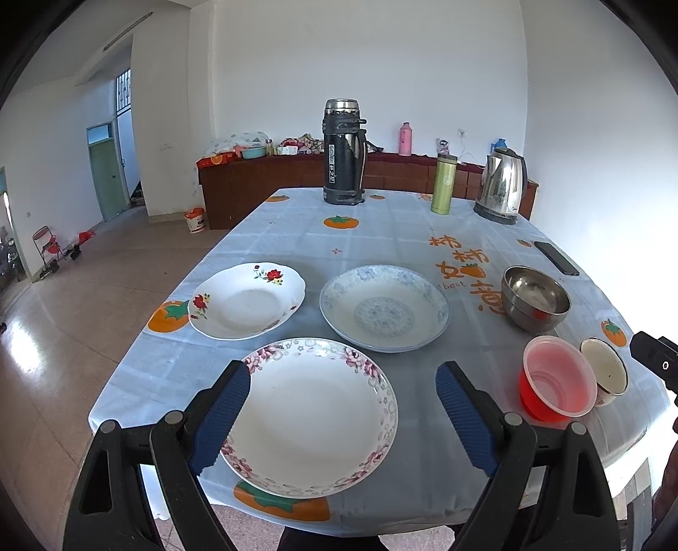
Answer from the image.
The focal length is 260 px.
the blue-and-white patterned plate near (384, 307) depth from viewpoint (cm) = 37
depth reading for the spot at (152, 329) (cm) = 33
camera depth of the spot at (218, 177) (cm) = 238
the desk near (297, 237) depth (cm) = 57
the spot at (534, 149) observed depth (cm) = 186
